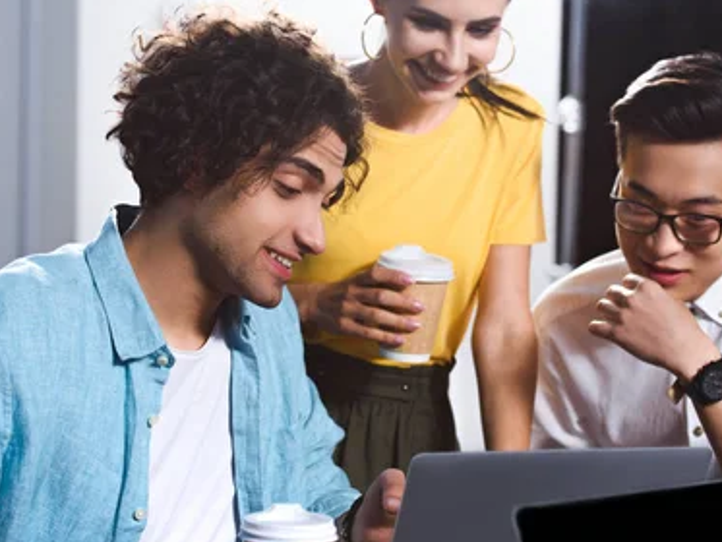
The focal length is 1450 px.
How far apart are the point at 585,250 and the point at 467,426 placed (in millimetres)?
622

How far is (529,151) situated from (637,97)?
0.97 ft

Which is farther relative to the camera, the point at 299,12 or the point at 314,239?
the point at 299,12

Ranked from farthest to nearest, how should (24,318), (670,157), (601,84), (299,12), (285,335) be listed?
(601,84) > (299,12) > (670,157) > (285,335) > (24,318)

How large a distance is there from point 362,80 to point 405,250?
42cm

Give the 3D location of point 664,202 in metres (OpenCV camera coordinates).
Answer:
(0.44, -0.10, 2.07)

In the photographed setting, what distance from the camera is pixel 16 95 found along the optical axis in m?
2.70

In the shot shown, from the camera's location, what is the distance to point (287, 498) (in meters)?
1.64

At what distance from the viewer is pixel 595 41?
3619 mm

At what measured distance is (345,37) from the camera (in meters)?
2.61

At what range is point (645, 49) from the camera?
4543 millimetres

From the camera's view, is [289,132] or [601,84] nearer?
[289,132]

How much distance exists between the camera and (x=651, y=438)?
2.14m

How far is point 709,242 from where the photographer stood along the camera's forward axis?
2.08m

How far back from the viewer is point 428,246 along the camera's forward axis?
89.9 inches

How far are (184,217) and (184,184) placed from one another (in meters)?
0.04

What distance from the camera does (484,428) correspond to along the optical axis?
2378 millimetres

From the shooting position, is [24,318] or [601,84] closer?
[24,318]

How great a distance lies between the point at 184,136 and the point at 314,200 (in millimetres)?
158

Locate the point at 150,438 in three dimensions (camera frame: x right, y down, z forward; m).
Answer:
(-0.22, 0.17, 1.48)

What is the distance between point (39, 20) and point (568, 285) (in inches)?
43.8

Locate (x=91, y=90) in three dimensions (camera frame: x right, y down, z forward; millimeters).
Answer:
(-481, -323, 2595)

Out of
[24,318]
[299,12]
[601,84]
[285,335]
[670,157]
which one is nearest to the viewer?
[24,318]
